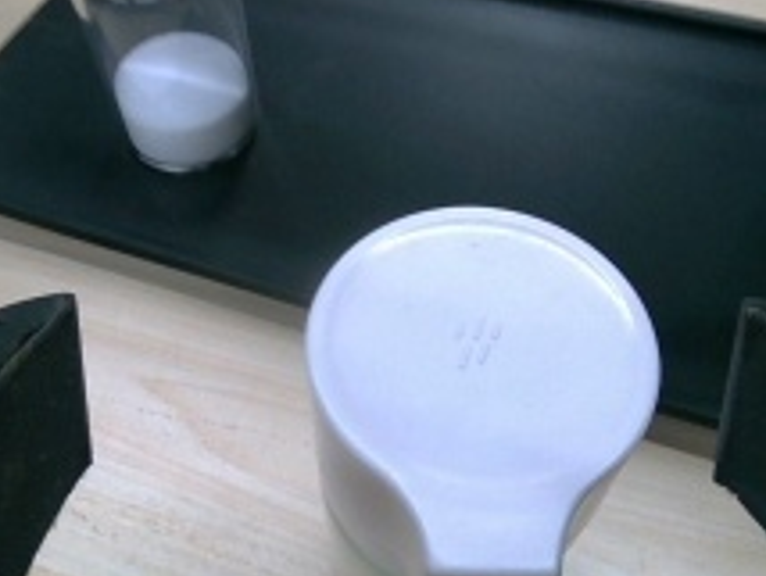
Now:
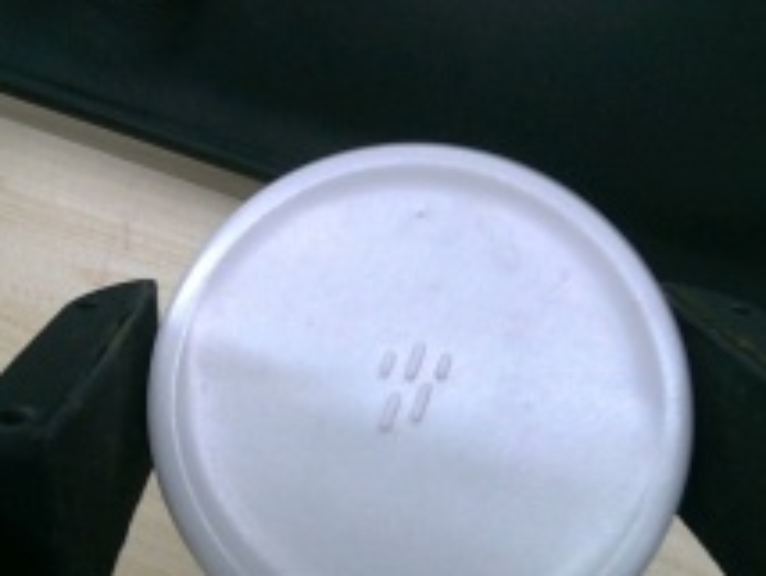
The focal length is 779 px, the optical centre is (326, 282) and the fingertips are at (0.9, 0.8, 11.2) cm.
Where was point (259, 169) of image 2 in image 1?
[289, 294]
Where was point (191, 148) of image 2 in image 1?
[232, 278]
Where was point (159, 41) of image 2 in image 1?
[207, 202]
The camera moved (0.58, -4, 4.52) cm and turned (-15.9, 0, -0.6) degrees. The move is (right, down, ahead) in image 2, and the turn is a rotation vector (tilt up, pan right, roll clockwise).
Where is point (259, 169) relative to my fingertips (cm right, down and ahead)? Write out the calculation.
In image 1: (289, 294)
Lens distortion: small
Corrected for the turn = (289, 294) rotated by (15.9, 0, 0.6) degrees = (289, 73)
Parallax in y = 73 − 169 = -96 px
Pixels from centre = 73 − 282 = -209 px
Depth = (focal length × move down − pixels from centre × move ahead) / parallax = (779 × (-4) − (-209) × 4.52) / (-96) = (-3116 − (-944.68)) / (-96) = -2171.32 / (-96) = 22.6 cm
Right of the camera = (x − centre x) × depth / focal length = (259 − 326) × 22.6 / 779 = -1.9 cm
Down from the camera = (y − centre y) × depth / focal length = (169 − 282) × 22.6 / 779 = -3.3 cm
From the fingertips = (right, down, depth) − fingertips = (-1.9, -3.3, 22.6) − (0.9, 0.8, 11.2) = (-2.8, -4.1, 11.4) cm
If I closed now, would that point be between the fingertips? no
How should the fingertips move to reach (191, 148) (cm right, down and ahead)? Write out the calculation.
In image 1: (232, 278)
Lens distortion: small
Corrected for the turn = (232, 278) rotated by (15.9, 0, 0.6) degrees = (229, 55)
Parallax in y = 55 − 148 = -93 px
Pixels from centre = 55 − 282 = -227 px
Depth = (focal length × move down − pixels from centre × move ahead) / parallax = (779 × (-4) − (-227) × 4.52) / (-93) = (-3116 − (-1026.04)) / (-93) = -2089.96 / (-93) = 22.5 cm
Right of the camera = (x − centre x) × depth / focal length = (191 − 326) × 22.5 / 779 = -3.9 cm
Down from the camera = (y − centre y) × depth / focal length = (148 − 282) × 22.5 / 779 = -3.9 cm
From the fingertips = (right, down, depth) − fingertips = (-3.9, -3.9, 22.5) − (0.9, 0.8, 11.2) = (-4.8, -4.7, 11.3) cm
If I closed now, would that point be between the fingertips? no
